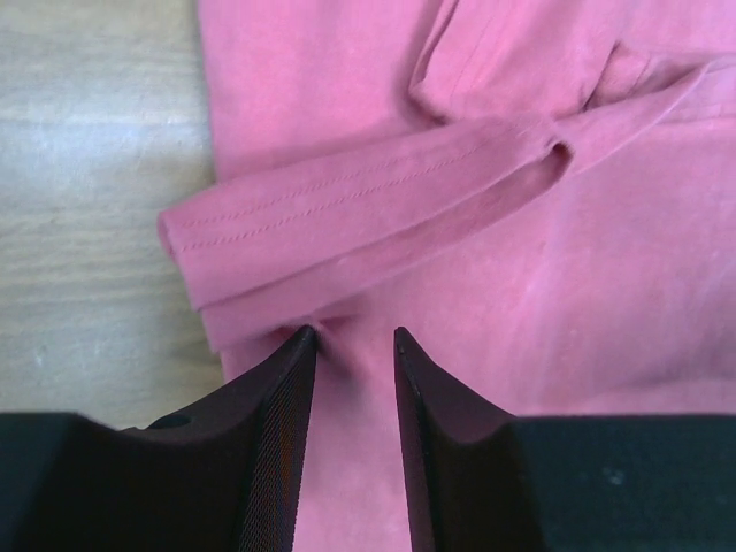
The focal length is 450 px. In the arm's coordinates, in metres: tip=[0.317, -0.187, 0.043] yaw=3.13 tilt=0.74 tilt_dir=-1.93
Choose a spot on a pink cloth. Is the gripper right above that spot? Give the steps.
Pink cloth: pixel (499, 178)
Where the gripper would land: (338, 322)
Offset right in the picture ~ 0.058 m
Offset up in the picture ~ 0.053 m
Picture right, in the arm's axes = (cos(yaw), sin(yaw)) = (cos(3.13), sin(3.13)) = (-1.000, 0.012)
Picture up, in the arm's axes = (-sin(yaw), cos(yaw)) = (-0.012, -1.000)
Move = offset right * picture right + offset up * picture up = 0.058 * (-1.000, 0.012) + 0.053 * (-0.012, -1.000) = (-0.059, -0.052) m
Goal = tip + move = (0.317, -0.187) + (-0.059, -0.052) = (0.258, -0.239) m
Length of the move = sqrt((-0.059)**2 + (-0.052)**2) = 0.079 m
Lined up (within 0.02 m)? 0.079 >= 0.02, so no
